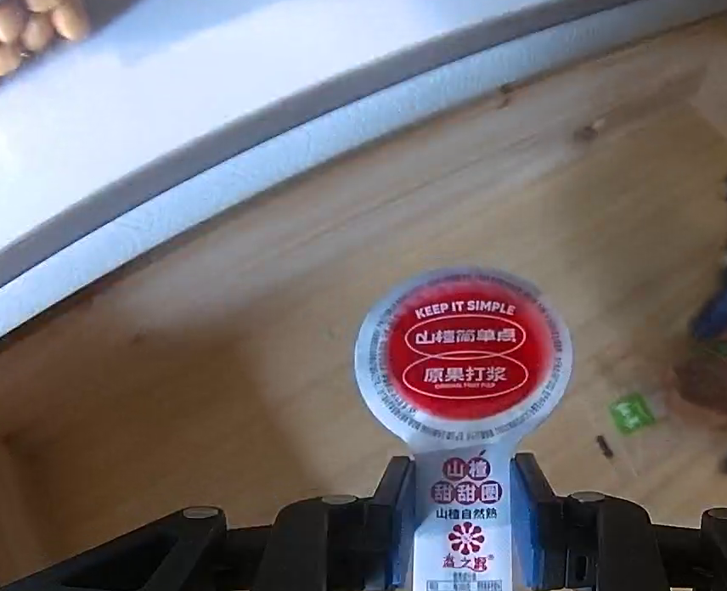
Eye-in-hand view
The estimated depth of the spot at <479, 529> from the camera is one hundred nineteen millimetres.
The actual distance between the spot at <479, 529> and the spot at <349, 518> is close to thirty-two millimetres.
The depth of the spot at <349, 518> minus the depth of the spot at <313, 572> comes out to twenty-one millimetres.
Along the camera's viewing axis, the spot at <177, 590> is seventy-three millimetres out.
Between the spot at <512, 465> and the spot at <363, 562>, the one closer to the camera is the spot at <363, 562>.
From where the picture was taken, the spot at <216, 543> is about ninety millimetres away.
